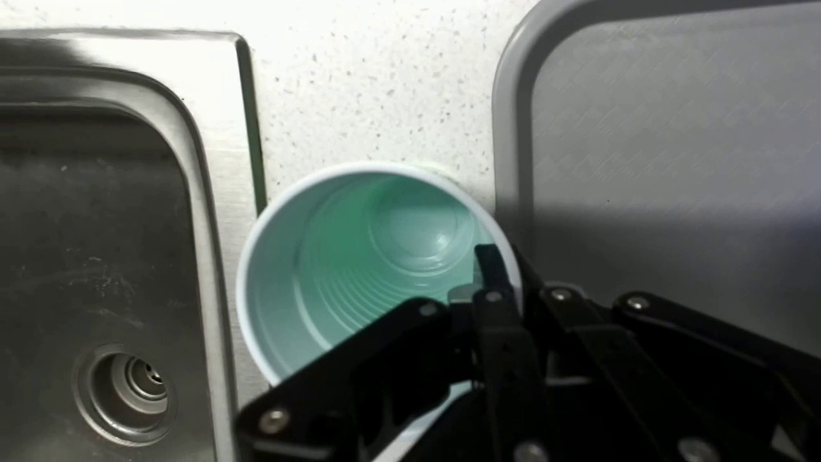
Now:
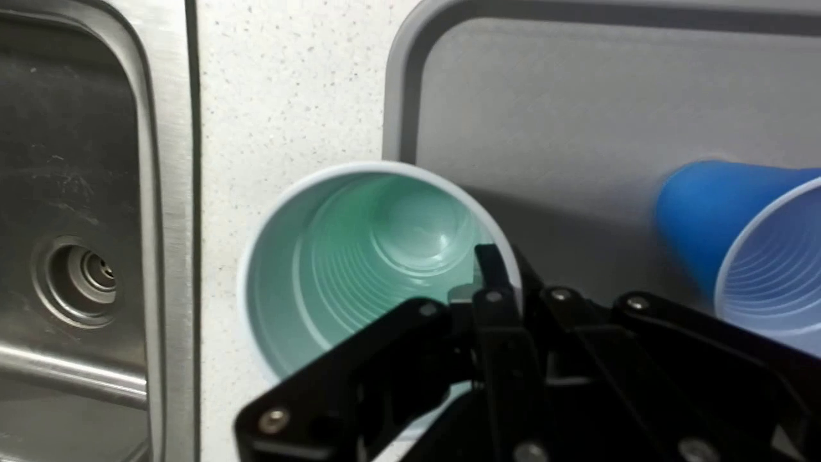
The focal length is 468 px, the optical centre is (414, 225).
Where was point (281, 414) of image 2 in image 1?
on the gripper
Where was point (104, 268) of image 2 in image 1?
[150, 373]
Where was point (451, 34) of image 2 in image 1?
[565, 47]
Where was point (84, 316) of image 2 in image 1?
[135, 432]
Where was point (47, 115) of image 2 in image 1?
[81, 214]
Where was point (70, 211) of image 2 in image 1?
[111, 316]
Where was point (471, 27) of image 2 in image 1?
[587, 36]
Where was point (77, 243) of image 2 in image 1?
[120, 350]
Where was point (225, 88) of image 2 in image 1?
[292, 153]
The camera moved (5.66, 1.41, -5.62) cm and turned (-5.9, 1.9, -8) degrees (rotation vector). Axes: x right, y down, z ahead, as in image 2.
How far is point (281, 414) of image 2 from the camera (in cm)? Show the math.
Match in image 1: it moves with the camera, so can't triangulate
Depth ≈ 8.8 cm
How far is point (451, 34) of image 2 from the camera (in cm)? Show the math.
Match in image 1: (565, 47)
Lens distortion: small
Corrected for the turn = (565, 47) rotated by (5.9, -1.9, 8) degrees = (582, 15)
Parallax in x = 582 − 451 = 131 px
Pixels from centre = 582 − 414 = 168 px
Depth = (focal length × move right − pixels from centre × move ahead) / parallax = (468 × 5.66 − 168 × (-5.62)) / 131 = (2648.88 − (-944.16)) / 131 = 3593.04 / 131 = 27.4 cm
